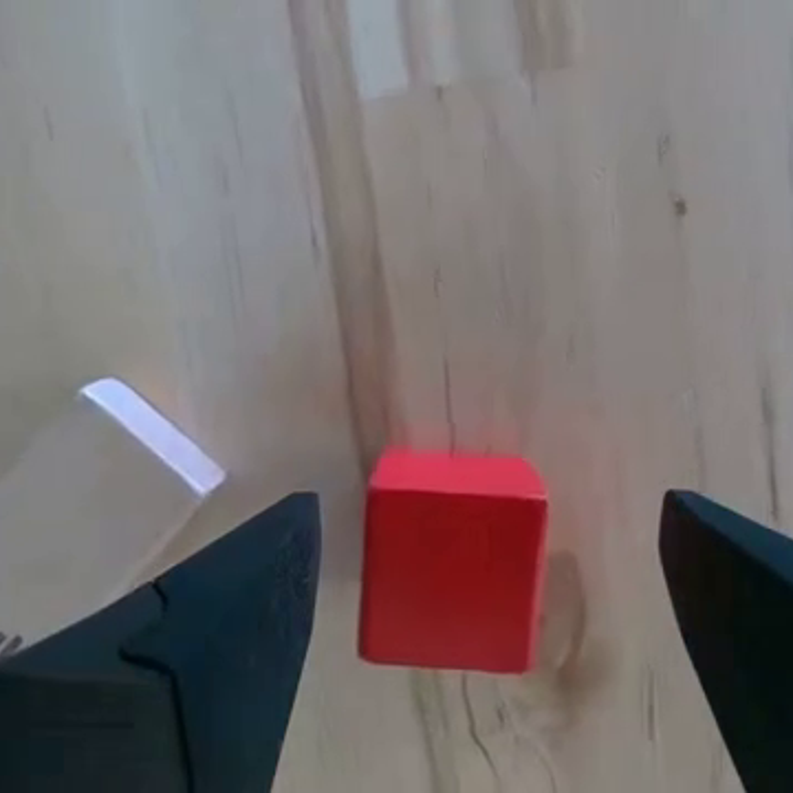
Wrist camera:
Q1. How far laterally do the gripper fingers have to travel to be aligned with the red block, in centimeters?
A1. Left by 0.6 cm

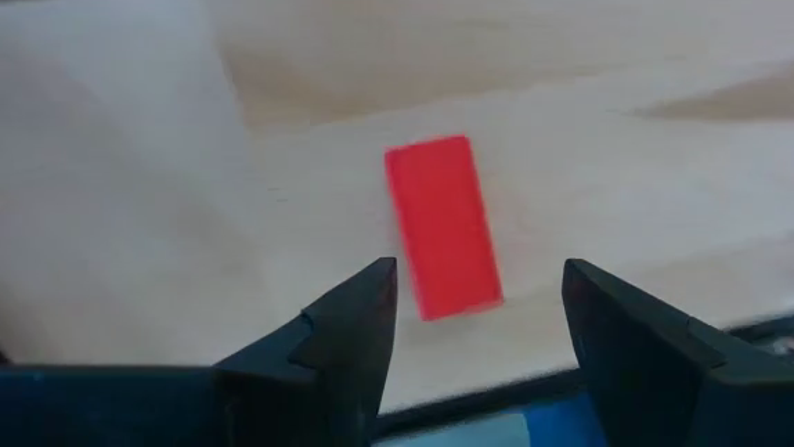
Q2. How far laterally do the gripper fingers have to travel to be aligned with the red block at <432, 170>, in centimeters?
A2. Left by 1.5 cm

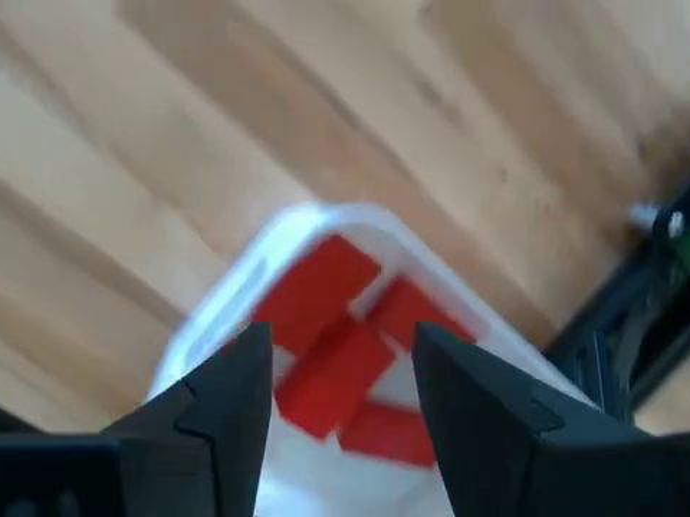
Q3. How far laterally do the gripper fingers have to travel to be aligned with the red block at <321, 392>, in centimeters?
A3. Left by 0.2 cm

